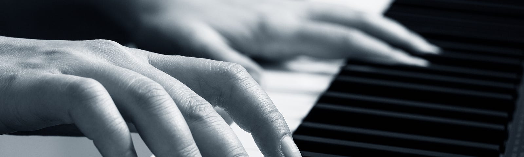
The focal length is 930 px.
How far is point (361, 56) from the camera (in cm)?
51.0
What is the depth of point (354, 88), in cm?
46.0
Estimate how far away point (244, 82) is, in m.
0.38
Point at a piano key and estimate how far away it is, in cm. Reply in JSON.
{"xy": [407, 124], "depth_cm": 42.3}
